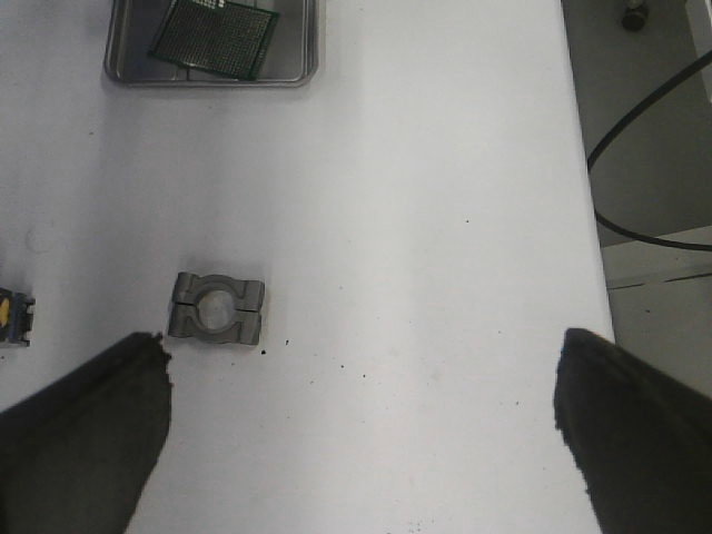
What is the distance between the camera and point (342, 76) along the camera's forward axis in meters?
0.381

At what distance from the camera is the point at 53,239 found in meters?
0.345

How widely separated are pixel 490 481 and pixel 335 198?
19.0 cm

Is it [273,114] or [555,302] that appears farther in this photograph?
[273,114]

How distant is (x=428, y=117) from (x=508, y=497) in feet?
0.782

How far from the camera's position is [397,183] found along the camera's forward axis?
1.173 ft

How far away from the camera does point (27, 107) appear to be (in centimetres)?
37.3

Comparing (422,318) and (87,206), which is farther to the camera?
(87,206)

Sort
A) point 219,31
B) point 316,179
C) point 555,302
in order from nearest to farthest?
1. point 555,302
2. point 316,179
3. point 219,31

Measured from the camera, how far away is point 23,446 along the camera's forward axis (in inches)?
2.57

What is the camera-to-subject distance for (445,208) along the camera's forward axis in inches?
13.85

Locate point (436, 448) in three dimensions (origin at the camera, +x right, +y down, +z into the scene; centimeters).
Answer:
(4.5, 11.7, 30.9)

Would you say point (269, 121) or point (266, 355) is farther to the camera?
point (269, 121)

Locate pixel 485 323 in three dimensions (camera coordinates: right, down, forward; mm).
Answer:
(78, 49, 330)

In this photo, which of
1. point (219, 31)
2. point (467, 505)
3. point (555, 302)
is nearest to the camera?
point (467, 505)

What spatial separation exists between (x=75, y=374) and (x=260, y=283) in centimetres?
24.3

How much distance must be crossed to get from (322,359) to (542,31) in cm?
27.6

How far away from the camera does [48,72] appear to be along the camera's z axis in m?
0.381

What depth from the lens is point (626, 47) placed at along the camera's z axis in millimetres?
1246

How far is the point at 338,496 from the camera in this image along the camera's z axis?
30.2 cm

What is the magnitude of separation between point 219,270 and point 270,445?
0.108 metres

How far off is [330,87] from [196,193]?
117mm

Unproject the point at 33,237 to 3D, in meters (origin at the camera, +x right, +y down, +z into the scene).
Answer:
(-0.203, -0.003, 0.346)
